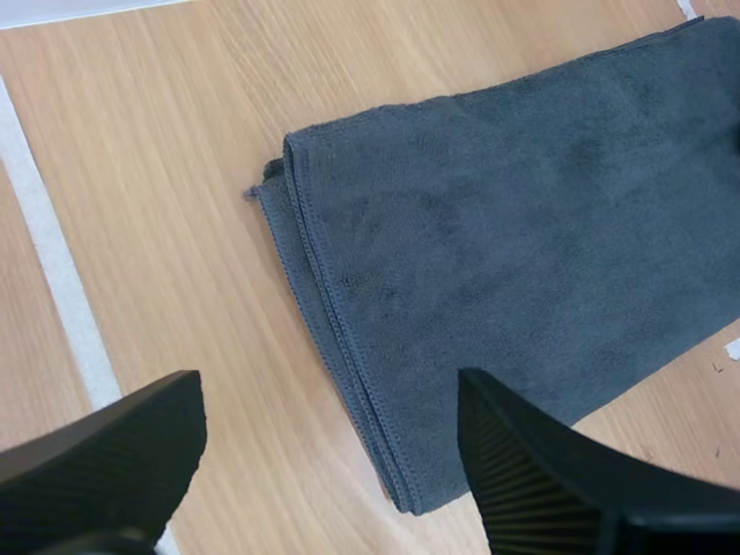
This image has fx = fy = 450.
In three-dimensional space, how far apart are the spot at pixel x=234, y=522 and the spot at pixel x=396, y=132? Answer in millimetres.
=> 208 mm
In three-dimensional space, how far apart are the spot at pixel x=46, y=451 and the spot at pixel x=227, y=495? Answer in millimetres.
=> 140 mm
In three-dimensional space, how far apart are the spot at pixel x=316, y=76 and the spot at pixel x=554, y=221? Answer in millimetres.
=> 159 mm
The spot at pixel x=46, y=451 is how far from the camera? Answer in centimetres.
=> 7.2 cm
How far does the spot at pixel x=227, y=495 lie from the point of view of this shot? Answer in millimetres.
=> 195 mm
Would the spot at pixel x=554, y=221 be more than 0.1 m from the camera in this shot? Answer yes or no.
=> yes
